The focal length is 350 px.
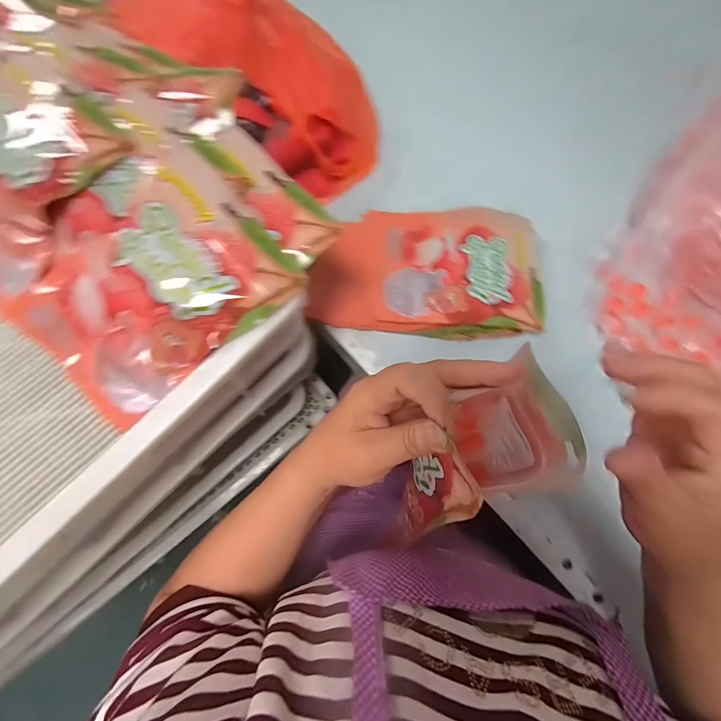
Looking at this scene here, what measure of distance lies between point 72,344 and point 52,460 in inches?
6.46

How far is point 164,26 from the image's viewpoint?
406 mm

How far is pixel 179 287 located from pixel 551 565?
1.479ft

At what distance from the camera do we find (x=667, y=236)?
44.7cm

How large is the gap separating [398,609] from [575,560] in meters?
0.266

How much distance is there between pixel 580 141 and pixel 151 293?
0.670m

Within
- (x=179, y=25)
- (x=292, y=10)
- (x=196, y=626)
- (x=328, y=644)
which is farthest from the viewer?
(x=292, y=10)

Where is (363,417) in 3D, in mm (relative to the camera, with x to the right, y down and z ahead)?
(2, 35, 214)

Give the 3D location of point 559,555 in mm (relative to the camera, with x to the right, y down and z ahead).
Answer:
(214, 209, 374)

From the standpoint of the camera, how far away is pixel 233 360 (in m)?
0.291

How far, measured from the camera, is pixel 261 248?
28.9cm

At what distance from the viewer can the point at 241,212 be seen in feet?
0.947

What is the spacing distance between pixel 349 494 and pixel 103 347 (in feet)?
0.993

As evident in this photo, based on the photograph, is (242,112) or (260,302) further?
(242,112)

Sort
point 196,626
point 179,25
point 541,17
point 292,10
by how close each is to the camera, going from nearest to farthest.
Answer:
point 196,626, point 179,25, point 292,10, point 541,17

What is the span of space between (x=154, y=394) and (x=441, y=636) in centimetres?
28.2

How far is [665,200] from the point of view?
0.464 m

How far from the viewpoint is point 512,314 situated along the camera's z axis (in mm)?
431

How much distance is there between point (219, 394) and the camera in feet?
1.026

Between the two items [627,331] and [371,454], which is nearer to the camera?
[371,454]

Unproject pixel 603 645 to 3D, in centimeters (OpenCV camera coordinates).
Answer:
(15.2, 17.9, 21.9)

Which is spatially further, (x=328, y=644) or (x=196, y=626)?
(x=196, y=626)

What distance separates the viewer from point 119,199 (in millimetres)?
293
